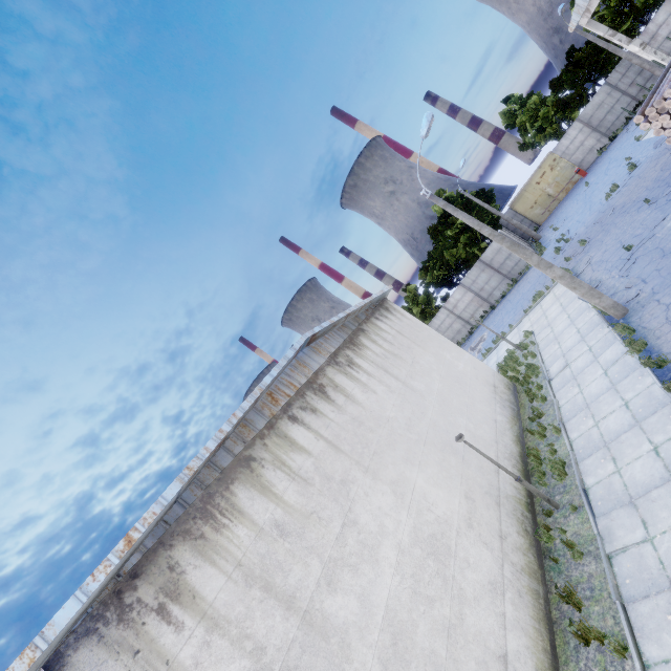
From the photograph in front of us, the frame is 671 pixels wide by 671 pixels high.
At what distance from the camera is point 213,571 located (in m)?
5.55

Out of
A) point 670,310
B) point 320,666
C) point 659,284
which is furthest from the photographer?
point 659,284

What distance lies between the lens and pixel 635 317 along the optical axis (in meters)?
11.9

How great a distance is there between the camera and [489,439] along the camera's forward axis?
12156 mm

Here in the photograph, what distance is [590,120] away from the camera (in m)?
30.7

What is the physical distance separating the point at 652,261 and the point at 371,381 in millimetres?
12025

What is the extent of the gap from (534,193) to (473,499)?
35.5m

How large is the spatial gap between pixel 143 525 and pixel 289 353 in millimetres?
5477

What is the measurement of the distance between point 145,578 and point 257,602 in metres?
1.80

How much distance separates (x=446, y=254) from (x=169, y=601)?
34.0m

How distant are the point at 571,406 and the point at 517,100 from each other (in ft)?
155

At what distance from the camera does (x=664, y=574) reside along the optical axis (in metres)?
6.35

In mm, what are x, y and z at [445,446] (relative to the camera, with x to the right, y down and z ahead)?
(3511, 3544, 10750)

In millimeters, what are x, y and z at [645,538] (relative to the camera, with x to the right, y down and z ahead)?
(6493, 4252, 7031)

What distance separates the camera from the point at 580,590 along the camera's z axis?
7574 mm

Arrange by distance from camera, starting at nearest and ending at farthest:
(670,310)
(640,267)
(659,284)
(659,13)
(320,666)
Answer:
1. (320,666)
2. (670,310)
3. (659,284)
4. (640,267)
5. (659,13)

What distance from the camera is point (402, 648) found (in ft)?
19.5

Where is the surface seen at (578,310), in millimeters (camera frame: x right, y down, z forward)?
(11575, -1175, 16000)

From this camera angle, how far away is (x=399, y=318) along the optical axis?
16.8 metres

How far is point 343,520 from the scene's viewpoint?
7.27 m

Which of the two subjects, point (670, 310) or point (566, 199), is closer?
point (670, 310)

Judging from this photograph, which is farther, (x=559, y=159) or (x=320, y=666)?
(x=559, y=159)
